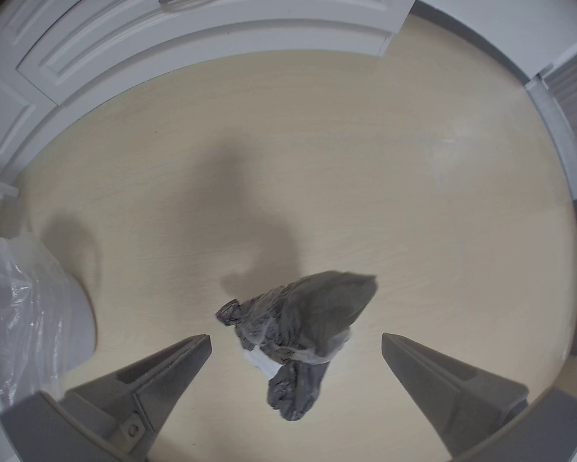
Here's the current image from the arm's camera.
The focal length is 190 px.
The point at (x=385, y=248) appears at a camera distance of 25.9 cm.
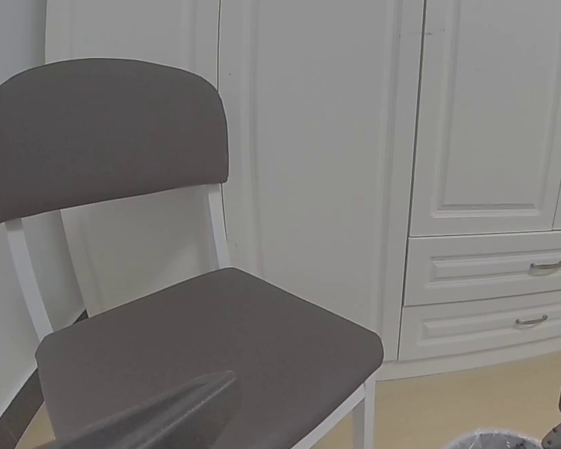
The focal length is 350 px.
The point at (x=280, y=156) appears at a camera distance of 71.5 cm.
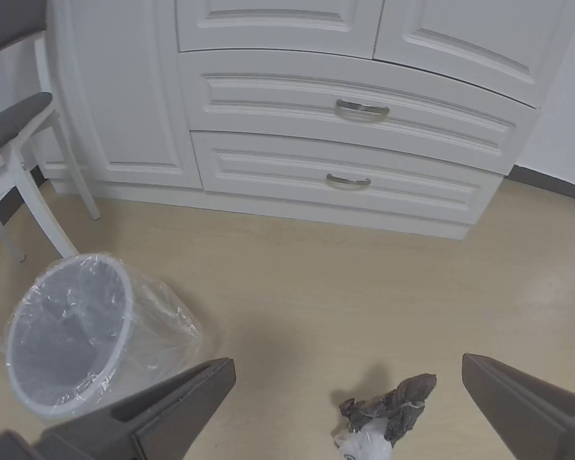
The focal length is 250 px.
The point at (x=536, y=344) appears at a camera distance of 38.9 cm.
